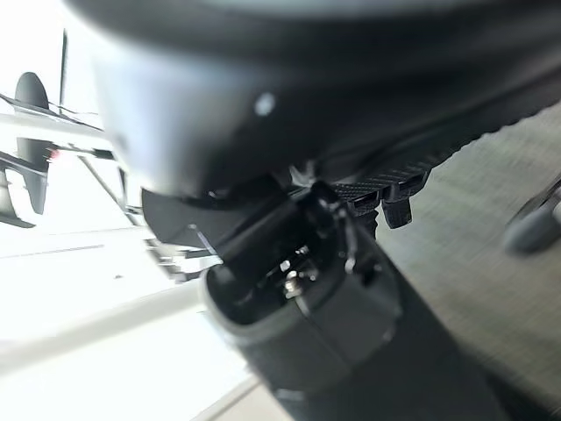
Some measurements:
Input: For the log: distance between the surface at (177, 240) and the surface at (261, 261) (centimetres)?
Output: 2.5
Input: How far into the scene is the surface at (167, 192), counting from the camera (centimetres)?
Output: 6.6
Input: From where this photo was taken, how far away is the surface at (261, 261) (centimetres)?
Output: 7.2
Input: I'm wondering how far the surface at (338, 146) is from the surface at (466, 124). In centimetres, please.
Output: 3.6
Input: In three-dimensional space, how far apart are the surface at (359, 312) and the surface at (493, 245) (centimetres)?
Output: 60.5
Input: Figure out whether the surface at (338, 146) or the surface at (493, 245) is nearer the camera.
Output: surface at (338, 146)
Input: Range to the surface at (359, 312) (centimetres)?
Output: 6.3
